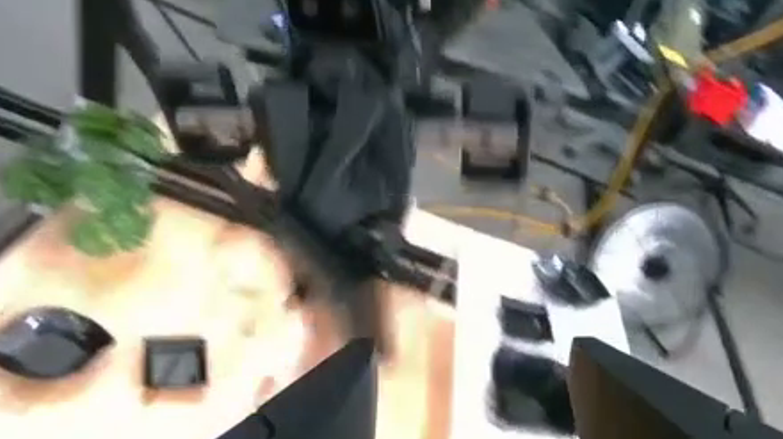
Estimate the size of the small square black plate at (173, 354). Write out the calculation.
Physical size: about 6.0 cm
Edge pixels: (145, 363), (205, 363)
Size in the image = 205 - 145 = 60 px
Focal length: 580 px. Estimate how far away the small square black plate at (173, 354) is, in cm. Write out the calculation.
Depth = focal length * physical size / size in the image = 580 * 6.0 / 60 = 58.0 cm
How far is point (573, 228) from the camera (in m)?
2.654
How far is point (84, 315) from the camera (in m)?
0.595
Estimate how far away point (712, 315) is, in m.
2.687
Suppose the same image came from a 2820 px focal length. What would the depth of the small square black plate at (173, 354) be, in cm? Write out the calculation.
Depth = focal length * physical size / size in the image = 2820 * 6.0 / 60 = 282.0 cm
